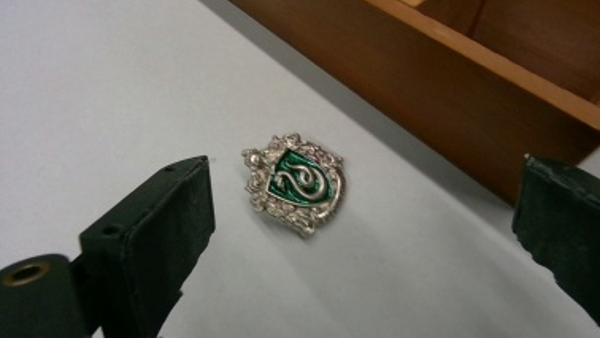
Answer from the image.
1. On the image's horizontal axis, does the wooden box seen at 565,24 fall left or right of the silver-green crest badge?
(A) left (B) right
B
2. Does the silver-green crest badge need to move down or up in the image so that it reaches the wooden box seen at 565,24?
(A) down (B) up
B
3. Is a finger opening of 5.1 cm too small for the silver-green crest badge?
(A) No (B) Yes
A
